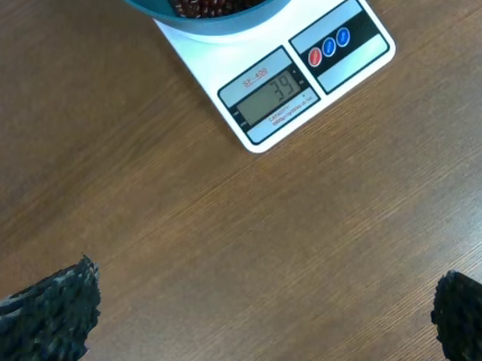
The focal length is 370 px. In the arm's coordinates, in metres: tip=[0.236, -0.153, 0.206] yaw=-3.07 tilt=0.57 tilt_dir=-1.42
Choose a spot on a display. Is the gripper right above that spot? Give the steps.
Display: pixel (276, 92)
Where the gripper would land: (285, 229)
Offset right in the image ≈ -0.008 m
Offset up in the image ≈ 0.113 m
Image right, in the arm's axes = (cos(yaw), sin(yaw)) = (cos(-3.07), sin(-3.07)) = (-0.997, -0.072)
Image up, in the arm's axes = (-sin(yaw), cos(yaw)) = (0.072, -0.997)
Move = offset right × image right + offset up × image up = -0.008 × (-0.997, -0.072) + 0.113 × (0.072, -0.997) = (0.016, -0.112) m
New position = tip + move = (0.236, -0.153) + (0.016, -0.112) = (0.252, -0.265) m
Length of the move = √(0.016² + (-0.112)²) = 0.113 m
Lined up (within 0.02 m)? 0.113 ≥ 0.02, so no
